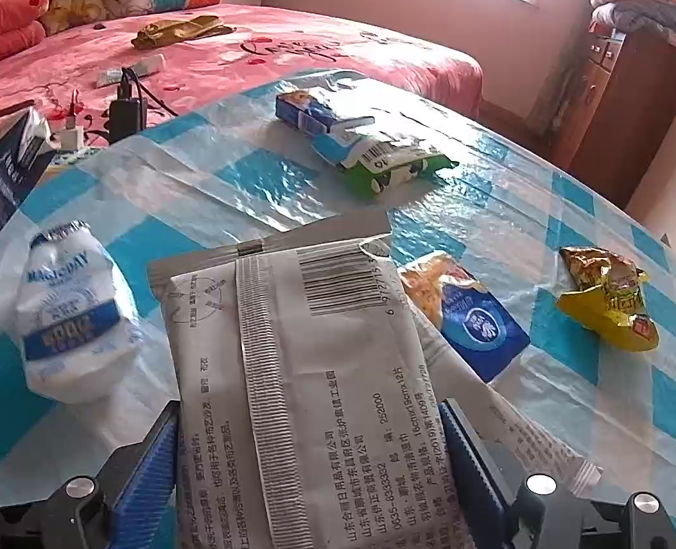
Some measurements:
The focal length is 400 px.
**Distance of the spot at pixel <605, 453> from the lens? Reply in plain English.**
In this image, the depth of the spot at pixel <605, 453> is roughly 16.1 cm.

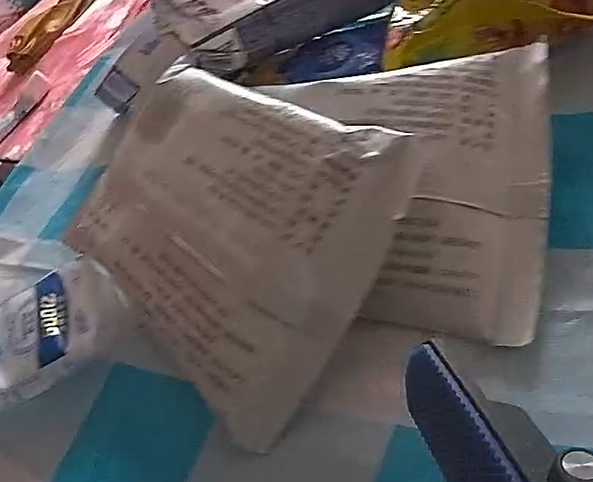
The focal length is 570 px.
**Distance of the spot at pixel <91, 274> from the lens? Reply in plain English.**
In this image, the depth of the spot at pixel <91, 274> is roughly 21.5 cm.

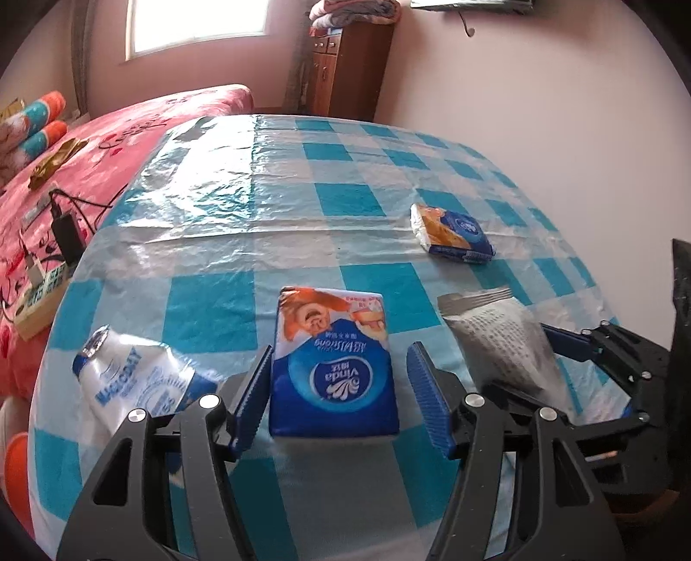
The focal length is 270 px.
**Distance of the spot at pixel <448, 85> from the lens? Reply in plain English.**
In this image, the depth of the spot at pixel <448, 85> is roughly 77.7 cm.

